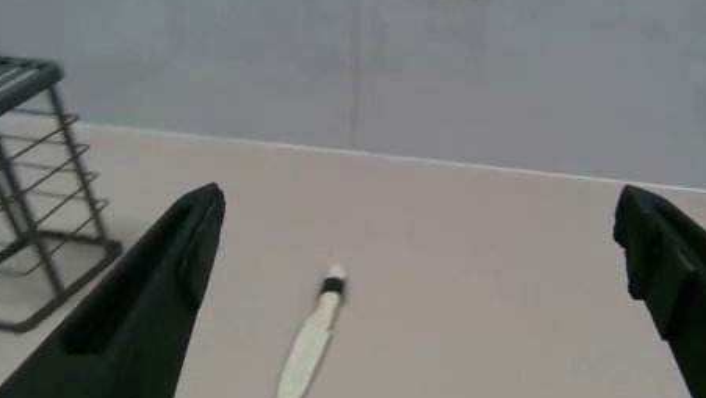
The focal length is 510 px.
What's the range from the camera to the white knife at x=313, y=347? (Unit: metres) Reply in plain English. Seen from the camera, the white knife at x=313, y=347 lies at a depth of 0.448 metres.
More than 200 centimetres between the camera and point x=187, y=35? Nope.
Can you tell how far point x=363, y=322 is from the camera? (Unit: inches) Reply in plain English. The z-distance from the camera to point x=363, y=322 is 18.8 inches.
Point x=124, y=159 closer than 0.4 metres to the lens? Nope.
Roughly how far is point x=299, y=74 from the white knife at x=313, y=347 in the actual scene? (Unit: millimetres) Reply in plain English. The straight-line distance between point x=299, y=74 and the white knife at x=313, y=347 is 532 millimetres.
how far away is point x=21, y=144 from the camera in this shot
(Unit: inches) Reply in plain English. The distance between the lens and point x=21, y=144 is 32.6 inches.
